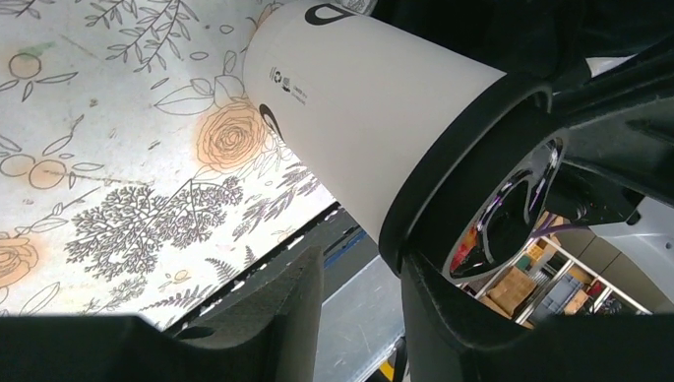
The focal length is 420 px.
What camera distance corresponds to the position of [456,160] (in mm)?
125

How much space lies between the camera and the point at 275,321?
8.1 cm

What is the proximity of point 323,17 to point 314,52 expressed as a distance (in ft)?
0.065

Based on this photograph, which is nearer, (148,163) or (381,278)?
(148,163)

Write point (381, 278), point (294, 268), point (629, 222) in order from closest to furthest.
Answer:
point (294, 268) → point (629, 222) → point (381, 278)

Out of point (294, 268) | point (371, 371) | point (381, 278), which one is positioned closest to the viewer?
point (294, 268)

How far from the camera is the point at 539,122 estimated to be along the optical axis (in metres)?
0.129

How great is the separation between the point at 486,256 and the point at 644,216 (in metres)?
0.255

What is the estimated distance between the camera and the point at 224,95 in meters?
0.195

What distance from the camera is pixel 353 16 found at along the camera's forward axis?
172mm

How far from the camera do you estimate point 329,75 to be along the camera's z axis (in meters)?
0.157

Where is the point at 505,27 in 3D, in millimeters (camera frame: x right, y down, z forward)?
(78, -76, 190)

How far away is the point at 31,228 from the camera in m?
0.172

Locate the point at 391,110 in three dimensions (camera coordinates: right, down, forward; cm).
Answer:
(1.8, -2.6, 13.9)

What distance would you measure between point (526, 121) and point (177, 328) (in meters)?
0.245

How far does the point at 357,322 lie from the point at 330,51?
426mm

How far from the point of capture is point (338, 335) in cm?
50.4

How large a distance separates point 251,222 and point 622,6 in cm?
26.9

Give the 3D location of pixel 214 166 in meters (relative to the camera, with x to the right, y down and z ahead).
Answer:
(-0.061, -0.012, 0.216)

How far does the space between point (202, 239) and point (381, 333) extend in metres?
0.473

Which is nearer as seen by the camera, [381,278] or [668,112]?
[668,112]

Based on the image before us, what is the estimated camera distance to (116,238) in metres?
0.202

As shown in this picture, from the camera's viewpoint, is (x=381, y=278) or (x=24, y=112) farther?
(x=381, y=278)
